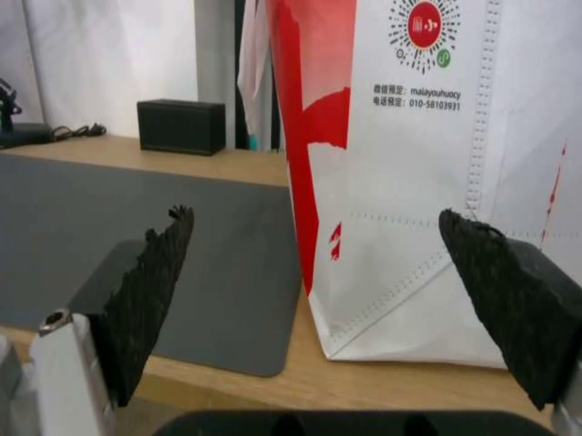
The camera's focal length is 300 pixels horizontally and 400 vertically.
Compared with the point at 487,283, the red panel at 305,181 is farther from the lens by 150mm.
Taking depth into account, the point at 552,279 and the red panel at 305,181 are 180mm apart.
Taking the point at 334,320 as the reference, the point at 82,65 is farther away by 669mm.
The depth of the point at 456,277 is 221mm.
The point at 27,394 lies at roughly 60mm from the camera.
The distance from the camera to the point at 467,329 is 233mm.
The point at 456,277 and the point at 334,320 are 96mm apart.
